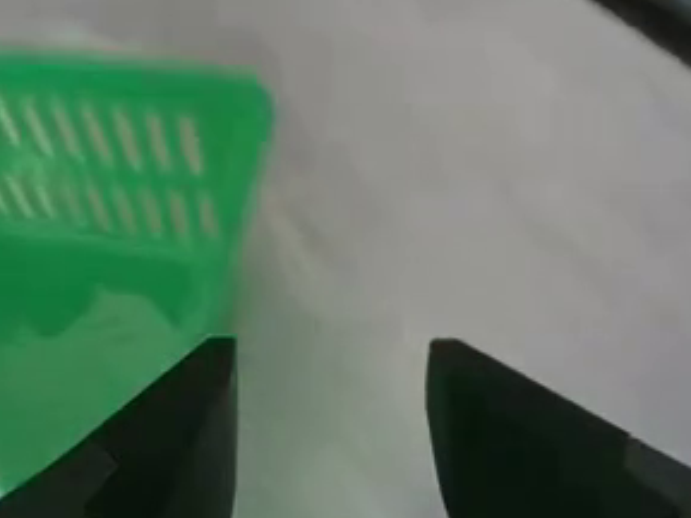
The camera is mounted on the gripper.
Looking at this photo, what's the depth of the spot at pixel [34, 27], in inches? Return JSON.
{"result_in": 8.8}
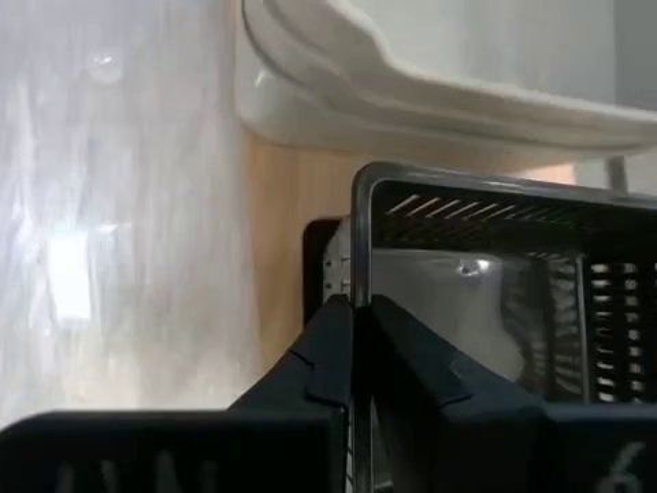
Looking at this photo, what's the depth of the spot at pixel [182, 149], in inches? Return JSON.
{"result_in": 9.9}
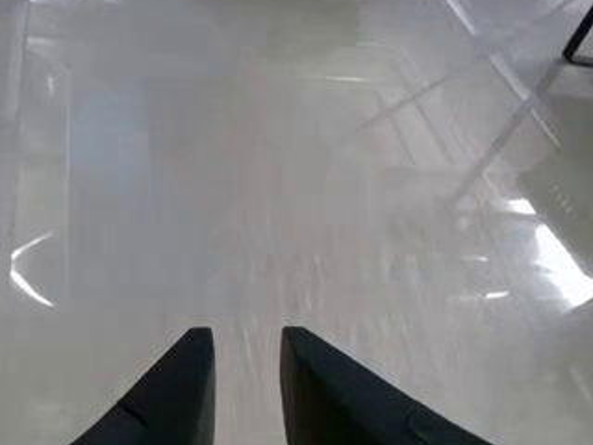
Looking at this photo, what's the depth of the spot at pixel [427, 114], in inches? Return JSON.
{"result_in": 15.1}
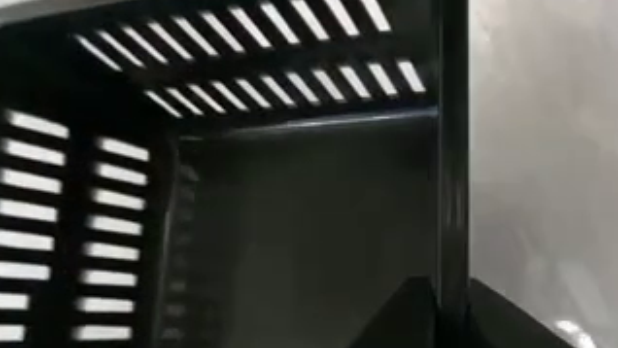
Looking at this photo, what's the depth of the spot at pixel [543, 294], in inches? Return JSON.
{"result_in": 6.3}
